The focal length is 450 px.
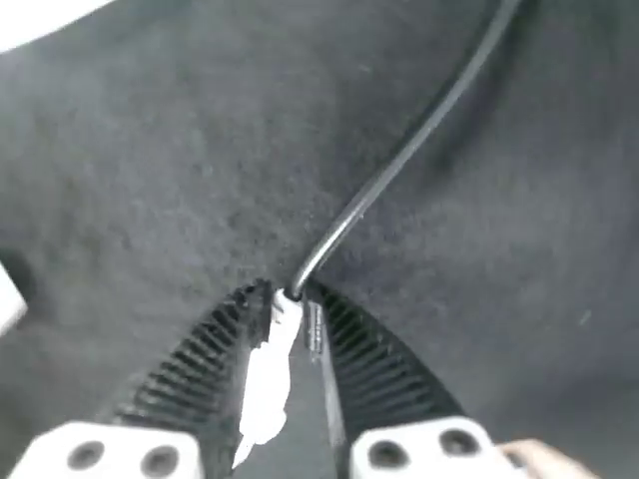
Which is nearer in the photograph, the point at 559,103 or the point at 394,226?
the point at 559,103

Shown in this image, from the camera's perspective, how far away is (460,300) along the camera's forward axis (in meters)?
0.164

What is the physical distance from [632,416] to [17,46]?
259 millimetres

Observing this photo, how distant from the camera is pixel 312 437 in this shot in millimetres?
202

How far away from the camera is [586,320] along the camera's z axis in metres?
0.165

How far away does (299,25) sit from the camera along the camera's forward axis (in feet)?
0.409

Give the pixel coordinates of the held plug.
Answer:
[265,379]

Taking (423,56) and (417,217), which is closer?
(423,56)

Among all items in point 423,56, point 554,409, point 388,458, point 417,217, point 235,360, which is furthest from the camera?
point 554,409

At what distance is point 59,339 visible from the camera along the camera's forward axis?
0.183m

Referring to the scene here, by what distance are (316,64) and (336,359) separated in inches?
3.20

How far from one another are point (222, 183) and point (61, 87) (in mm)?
54

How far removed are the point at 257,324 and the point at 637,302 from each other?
13.6 centimetres

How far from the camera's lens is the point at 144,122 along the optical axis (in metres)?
0.140

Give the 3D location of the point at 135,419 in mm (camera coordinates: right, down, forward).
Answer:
(-32, 34, 82)

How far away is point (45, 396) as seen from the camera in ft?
0.653

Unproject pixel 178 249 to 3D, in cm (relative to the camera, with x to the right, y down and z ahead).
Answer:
(-4.8, 0.6, 16.0)

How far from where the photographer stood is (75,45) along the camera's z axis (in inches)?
5.12
